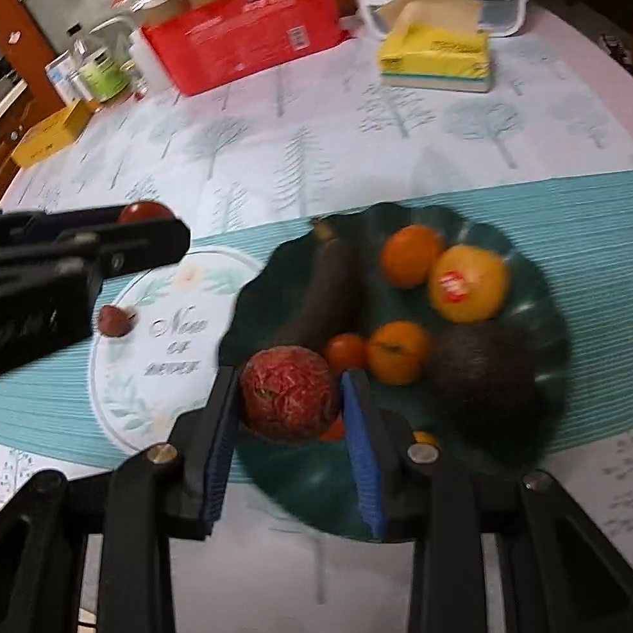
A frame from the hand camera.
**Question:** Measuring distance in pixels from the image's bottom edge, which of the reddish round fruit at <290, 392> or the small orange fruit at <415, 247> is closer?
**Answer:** the reddish round fruit

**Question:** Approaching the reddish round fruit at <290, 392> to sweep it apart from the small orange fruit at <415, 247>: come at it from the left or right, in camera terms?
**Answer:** right

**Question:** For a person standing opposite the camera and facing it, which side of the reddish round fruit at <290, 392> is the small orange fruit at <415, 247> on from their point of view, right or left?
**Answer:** left

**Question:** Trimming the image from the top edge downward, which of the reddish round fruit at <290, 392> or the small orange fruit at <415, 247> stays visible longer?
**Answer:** the reddish round fruit

